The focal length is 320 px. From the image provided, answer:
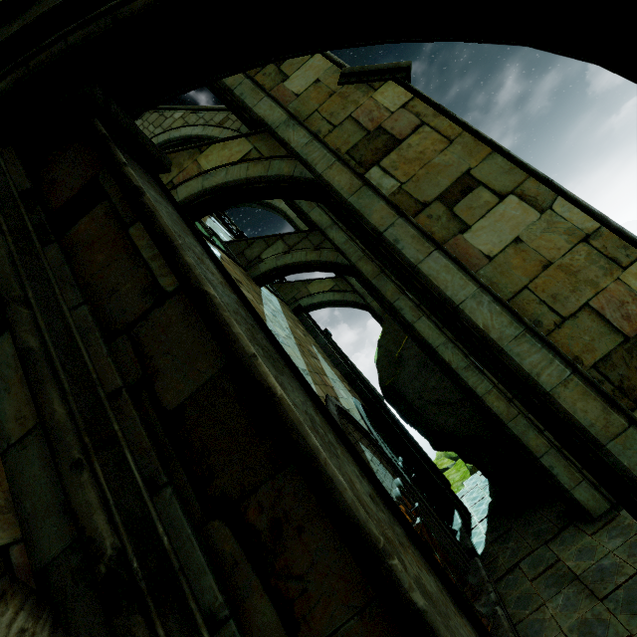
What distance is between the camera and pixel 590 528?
696 centimetres

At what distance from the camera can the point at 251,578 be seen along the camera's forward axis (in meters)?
1.10

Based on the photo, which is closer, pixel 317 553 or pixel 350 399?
pixel 317 553

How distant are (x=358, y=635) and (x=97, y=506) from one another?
0.96 m

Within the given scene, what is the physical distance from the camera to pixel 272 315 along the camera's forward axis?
30.8ft

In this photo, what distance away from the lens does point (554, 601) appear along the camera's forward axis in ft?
19.7

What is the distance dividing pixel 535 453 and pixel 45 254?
969 cm

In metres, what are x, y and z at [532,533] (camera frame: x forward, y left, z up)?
(8.13, -5.48, -5.50)

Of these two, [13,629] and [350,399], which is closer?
[13,629]

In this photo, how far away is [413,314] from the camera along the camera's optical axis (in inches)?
364

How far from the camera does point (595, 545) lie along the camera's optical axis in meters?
6.45

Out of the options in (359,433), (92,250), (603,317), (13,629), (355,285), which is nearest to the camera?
(13,629)

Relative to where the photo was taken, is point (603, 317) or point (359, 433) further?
point (359, 433)

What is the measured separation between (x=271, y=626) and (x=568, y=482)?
9.14 meters

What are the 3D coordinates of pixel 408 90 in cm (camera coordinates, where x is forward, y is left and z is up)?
(617, -175, 443)

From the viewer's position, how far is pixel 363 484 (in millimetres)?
1406

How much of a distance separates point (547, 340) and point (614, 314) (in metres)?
0.96

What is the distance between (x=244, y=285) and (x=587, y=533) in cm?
991

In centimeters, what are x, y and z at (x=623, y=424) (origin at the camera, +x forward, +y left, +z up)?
(403, -386, -134)

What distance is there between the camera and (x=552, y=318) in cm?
460

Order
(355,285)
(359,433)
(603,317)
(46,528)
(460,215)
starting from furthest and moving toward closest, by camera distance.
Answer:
1. (355,285)
2. (359,433)
3. (460,215)
4. (603,317)
5. (46,528)

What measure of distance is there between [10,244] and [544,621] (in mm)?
9220

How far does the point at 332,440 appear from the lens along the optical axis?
4.87 feet
